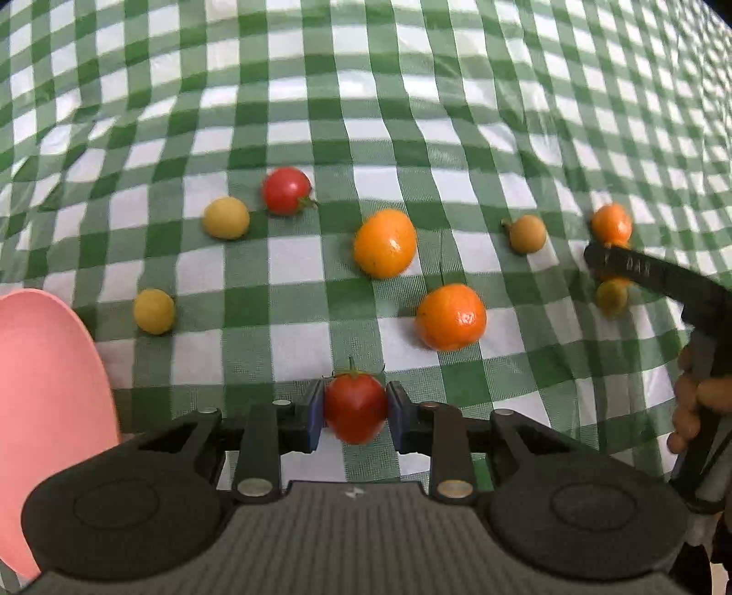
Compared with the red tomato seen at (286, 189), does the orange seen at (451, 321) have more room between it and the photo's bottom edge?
no

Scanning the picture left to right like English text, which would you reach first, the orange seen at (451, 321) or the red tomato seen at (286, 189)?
the red tomato

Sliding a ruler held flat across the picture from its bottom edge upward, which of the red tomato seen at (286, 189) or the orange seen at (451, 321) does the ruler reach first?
the orange

